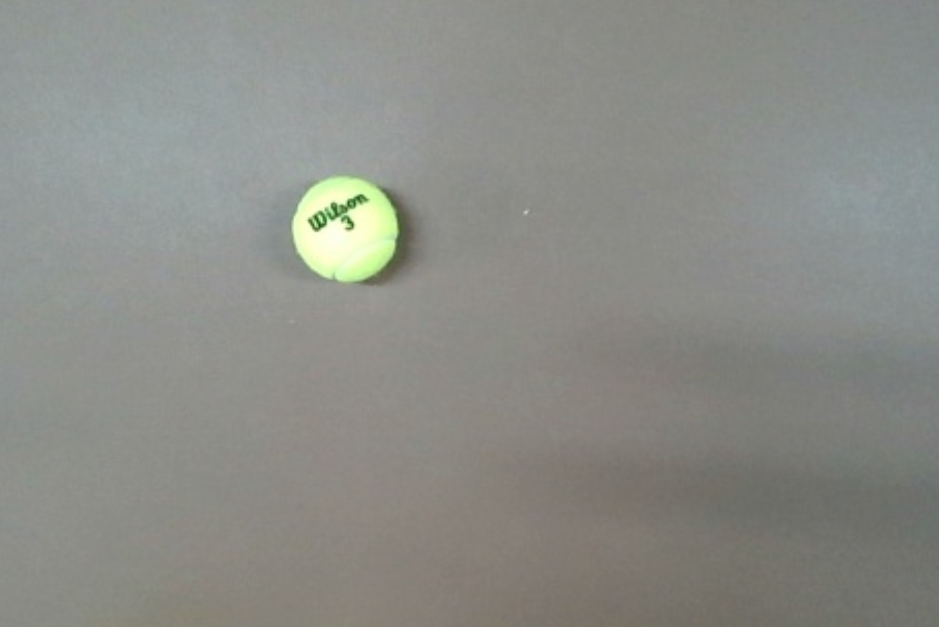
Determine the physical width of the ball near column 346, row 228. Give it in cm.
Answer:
Approximately 6.9 cm.
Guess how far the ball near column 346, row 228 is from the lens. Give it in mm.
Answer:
Approximately 507 mm.
